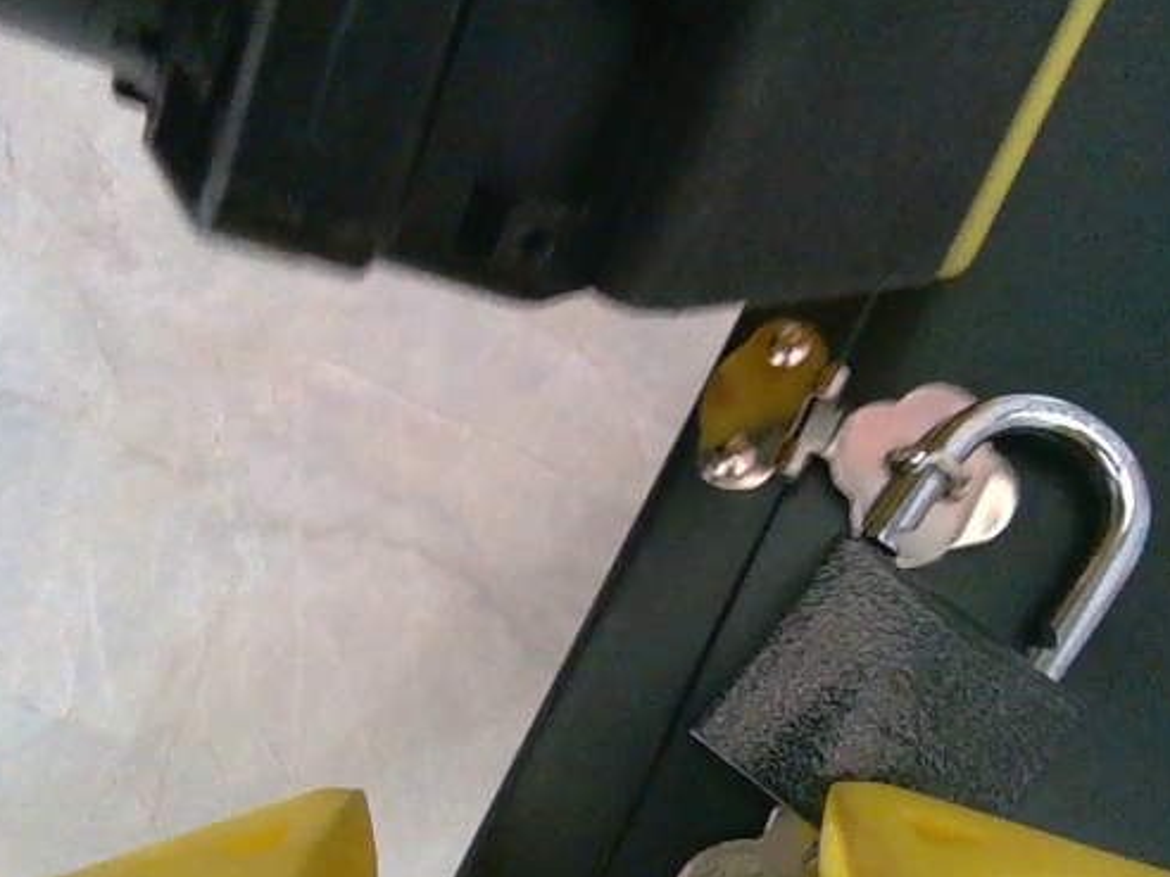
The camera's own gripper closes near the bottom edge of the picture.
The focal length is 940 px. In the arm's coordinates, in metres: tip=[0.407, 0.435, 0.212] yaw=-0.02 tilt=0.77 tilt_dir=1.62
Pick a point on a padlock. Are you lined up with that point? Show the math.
Padlock: at (873, 683)
Spot straight below the gripper: (604, 829)
Offset right in the image: about 0.031 m
Offset up in the image: about 0.016 m
Image right, in the arm's axes = (cos(yaw), sin(yaw)) = (cos(-0.02), sin(-0.02)) = (1.000, -0.020)
Image up, in the arm's axes = (-sin(yaw), cos(yaw)) = (0.020, 1.000)
Move = offset right * image right + offset up * image up = 0.031 * (1.000, -0.020) + 0.016 * (0.020, 1.000) = (0.031, 0.015) m
Target = tip + move = (0.407, 0.435) + (0.031, 0.015) = (0.438, 0.450) m
Length of the move = sqrt(0.031^2 + 0.015^2) = 0.034 m
Lined up (within 0.02 m)? 0.034 >= 0.02, so no
